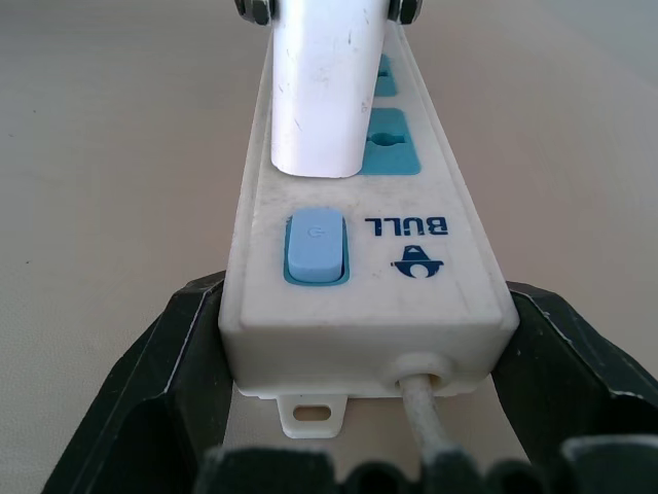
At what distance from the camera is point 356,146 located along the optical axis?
9.6cm

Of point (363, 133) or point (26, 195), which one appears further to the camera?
point (26, 195)

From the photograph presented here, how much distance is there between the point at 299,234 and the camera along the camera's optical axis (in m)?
0.08

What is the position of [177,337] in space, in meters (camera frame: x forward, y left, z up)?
(0.066, 0.024, -0.015)

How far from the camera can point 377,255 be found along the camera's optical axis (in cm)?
8.3

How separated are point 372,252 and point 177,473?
0.05 m

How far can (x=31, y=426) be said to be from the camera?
0.09 m

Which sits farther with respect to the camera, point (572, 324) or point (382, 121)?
point (382, 121)

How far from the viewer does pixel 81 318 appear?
0.11 meters

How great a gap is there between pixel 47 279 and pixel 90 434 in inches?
3.29

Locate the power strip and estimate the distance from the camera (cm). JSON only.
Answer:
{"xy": [366, 269], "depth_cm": 8.1}

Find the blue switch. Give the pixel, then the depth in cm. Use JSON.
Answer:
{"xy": [314, 245], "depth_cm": 8.1}

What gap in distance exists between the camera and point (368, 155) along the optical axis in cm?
10.5

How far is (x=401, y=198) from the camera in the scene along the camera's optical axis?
0.10m

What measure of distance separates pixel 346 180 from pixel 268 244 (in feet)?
0.09

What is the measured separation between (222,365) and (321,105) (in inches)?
2.28

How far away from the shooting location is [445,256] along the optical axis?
3.28 inches

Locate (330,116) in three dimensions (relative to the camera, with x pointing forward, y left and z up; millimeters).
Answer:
(90, -1, 29)

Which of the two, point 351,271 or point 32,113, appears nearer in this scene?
point 351,271
